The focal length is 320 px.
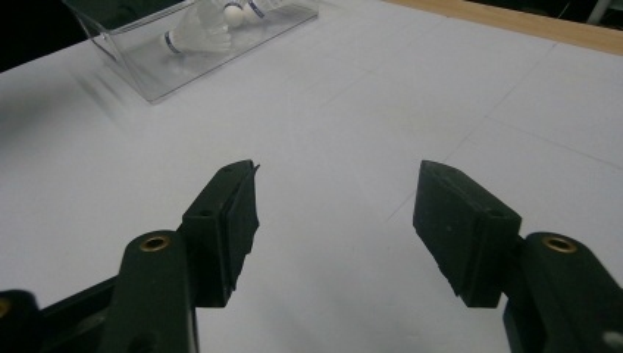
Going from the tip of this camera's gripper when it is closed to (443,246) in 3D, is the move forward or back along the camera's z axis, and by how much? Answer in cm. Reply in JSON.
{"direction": "back", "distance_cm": 2.4}

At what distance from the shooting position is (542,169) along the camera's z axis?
0.717ft

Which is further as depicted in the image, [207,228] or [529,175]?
[529,175]

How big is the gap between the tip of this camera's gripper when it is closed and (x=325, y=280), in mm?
91

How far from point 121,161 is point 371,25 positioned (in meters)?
0.312

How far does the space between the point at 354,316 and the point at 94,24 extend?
1.072 feet

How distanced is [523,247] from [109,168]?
0.300m

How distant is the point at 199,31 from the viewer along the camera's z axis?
321 millimetres

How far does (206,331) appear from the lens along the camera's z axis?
6.91 inches

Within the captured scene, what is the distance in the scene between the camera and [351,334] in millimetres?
166

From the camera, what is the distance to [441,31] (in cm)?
35.7

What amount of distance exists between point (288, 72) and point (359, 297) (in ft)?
0.802

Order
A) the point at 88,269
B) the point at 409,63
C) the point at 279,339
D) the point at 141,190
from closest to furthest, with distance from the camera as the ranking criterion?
1. the point at 279,339
2. the point at 88,269
3. the point at 141,190
4. the point at 409,63

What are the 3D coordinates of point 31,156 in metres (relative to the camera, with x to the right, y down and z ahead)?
(-0.259, -0.019, 0.294)

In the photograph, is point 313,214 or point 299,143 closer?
point 313,214

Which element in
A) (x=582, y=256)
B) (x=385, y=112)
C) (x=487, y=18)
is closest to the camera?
(x=582, y=256)

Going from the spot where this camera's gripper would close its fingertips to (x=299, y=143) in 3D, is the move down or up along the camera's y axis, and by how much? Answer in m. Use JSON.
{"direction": "up", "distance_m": 0.036}

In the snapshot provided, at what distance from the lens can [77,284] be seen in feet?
0.667

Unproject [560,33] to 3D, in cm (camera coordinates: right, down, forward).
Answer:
(27.3, -15.8, 34.5)

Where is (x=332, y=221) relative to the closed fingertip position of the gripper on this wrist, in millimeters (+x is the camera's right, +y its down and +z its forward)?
(6, 21, 100)

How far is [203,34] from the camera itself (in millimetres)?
328

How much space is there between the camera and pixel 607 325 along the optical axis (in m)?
0.050

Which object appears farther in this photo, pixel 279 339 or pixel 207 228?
pixel 279 339

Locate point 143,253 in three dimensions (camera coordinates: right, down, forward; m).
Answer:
(-0.035, 0.016, 0.067)

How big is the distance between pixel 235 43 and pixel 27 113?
0.239 metres

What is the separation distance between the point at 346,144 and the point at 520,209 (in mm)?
128

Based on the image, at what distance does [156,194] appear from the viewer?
0.246 meters
